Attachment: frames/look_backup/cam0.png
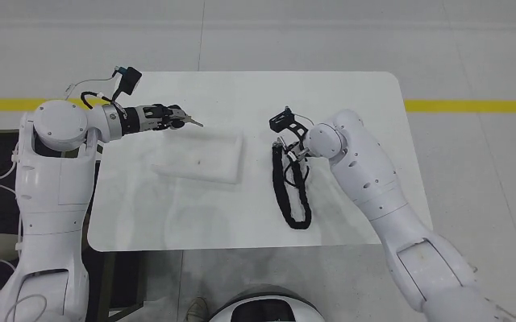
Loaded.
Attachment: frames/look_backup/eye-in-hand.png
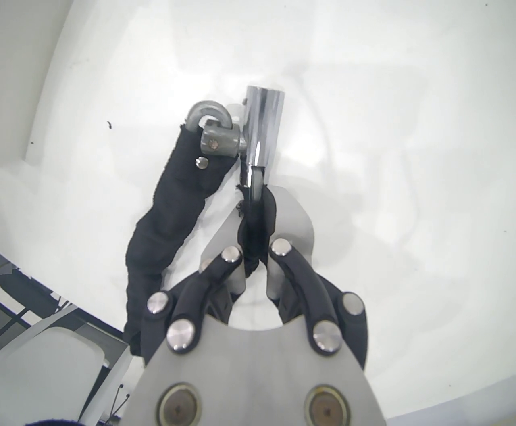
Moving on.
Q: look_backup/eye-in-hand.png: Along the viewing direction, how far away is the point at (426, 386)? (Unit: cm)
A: approximately 20.9cm
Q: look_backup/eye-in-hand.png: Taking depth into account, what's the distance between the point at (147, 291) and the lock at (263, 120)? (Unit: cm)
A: approximately 15.8cm
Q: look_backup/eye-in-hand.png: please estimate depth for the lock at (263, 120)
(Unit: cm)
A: approximately 8.5cm
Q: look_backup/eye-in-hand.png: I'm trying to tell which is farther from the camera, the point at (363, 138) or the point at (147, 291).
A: the point at (147, 291)
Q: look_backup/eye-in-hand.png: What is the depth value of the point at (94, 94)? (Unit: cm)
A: approximately 10.6cm
